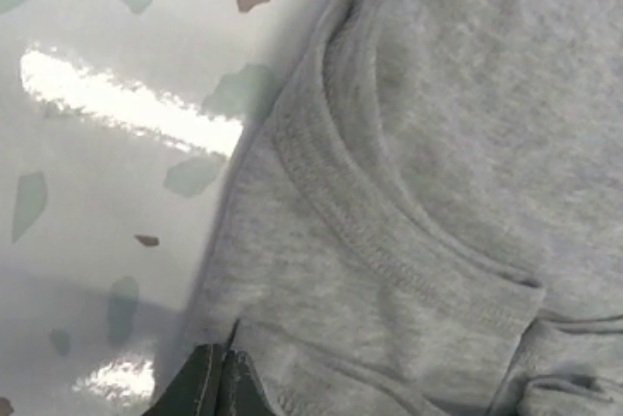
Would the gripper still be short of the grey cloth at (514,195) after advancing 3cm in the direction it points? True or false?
True
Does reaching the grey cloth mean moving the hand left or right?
right
